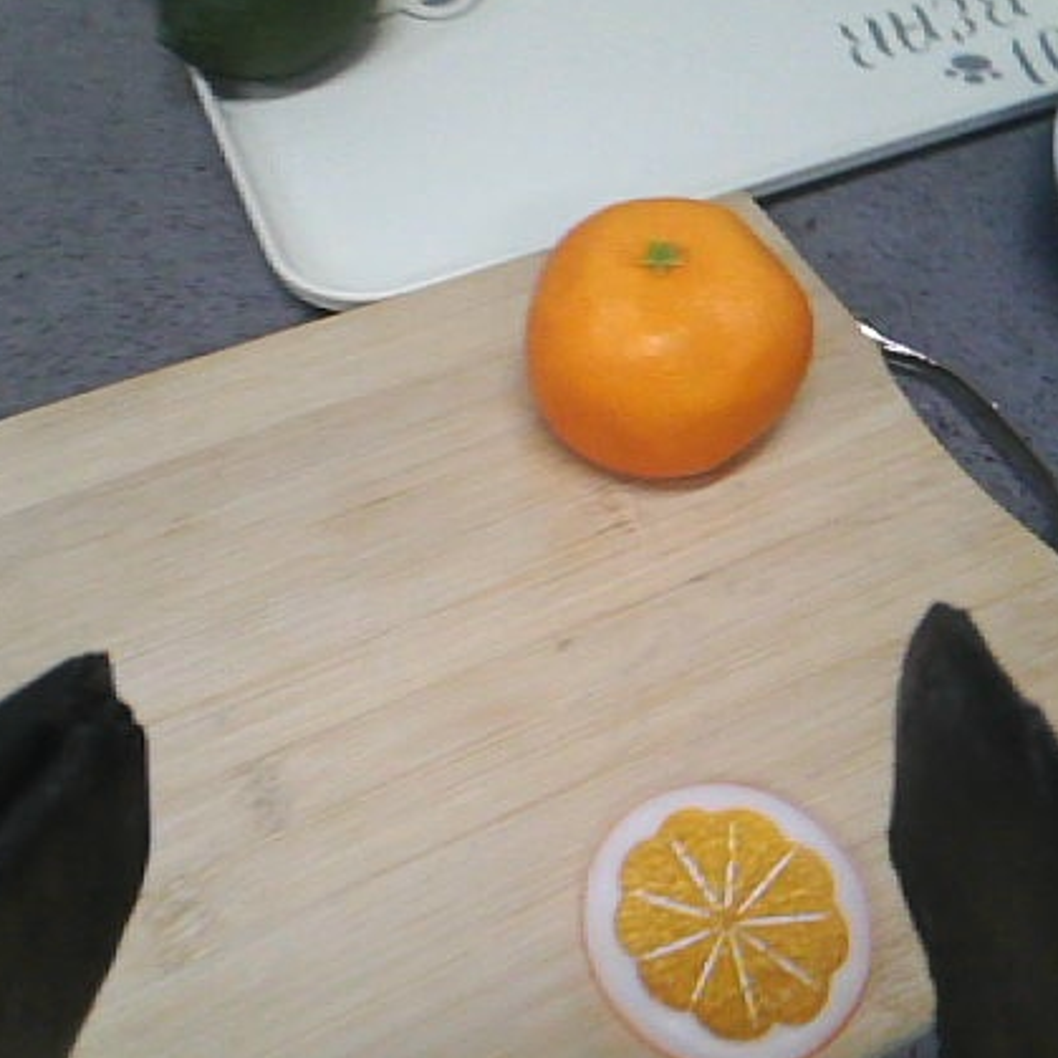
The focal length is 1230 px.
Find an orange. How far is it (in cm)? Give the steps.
Position in the image: (667, 329)
Edge pixels: (529, 338), (811, 338)
Apparent size = 811 - 529 = 282 px
Actual size ≈ 7.1 cm
Depth = focal length · actual size / apparent size = 1230 · 7.1 / 282 = 31.0 cm
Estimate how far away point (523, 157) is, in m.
0.437
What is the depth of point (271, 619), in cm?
30.6
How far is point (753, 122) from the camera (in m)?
0.446
